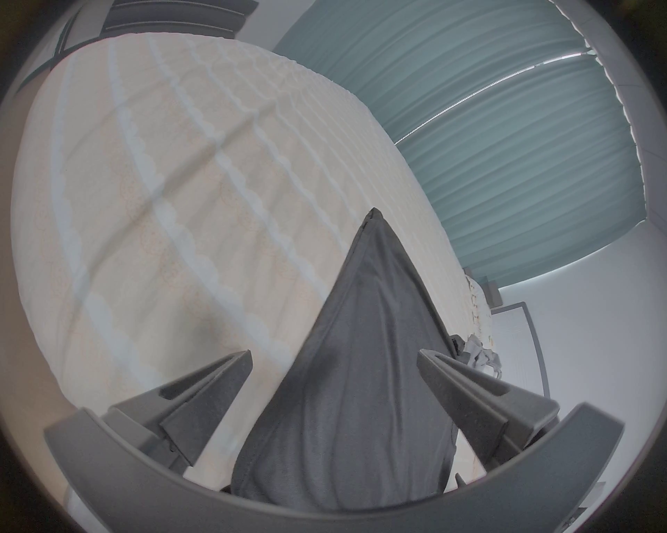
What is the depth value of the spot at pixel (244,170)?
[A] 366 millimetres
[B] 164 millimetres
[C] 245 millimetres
[B]
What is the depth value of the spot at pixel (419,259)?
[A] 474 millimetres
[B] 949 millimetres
[A]
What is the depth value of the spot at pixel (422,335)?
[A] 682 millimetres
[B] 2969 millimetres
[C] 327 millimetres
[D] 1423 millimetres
[C]
